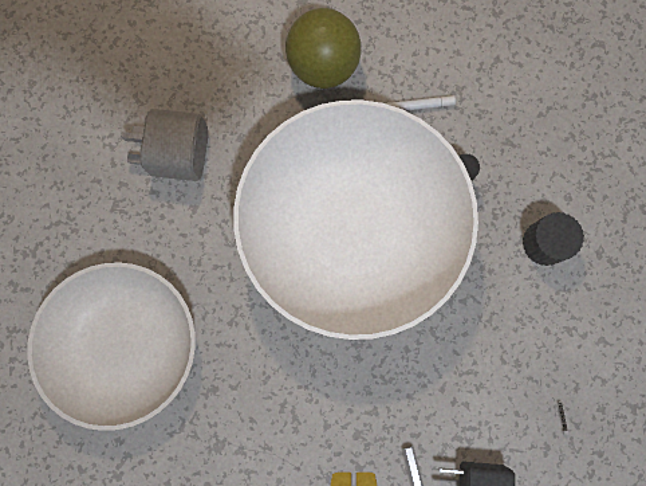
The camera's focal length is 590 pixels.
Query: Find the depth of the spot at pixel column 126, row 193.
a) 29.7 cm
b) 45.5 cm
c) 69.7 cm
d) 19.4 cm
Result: b)
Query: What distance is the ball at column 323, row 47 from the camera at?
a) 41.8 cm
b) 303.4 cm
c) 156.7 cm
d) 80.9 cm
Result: a)
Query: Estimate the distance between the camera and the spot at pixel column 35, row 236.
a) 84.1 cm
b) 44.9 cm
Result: b)
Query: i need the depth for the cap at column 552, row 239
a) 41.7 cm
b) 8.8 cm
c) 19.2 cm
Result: a)
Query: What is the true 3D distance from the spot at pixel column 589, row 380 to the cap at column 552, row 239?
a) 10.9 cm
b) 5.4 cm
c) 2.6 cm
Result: a)
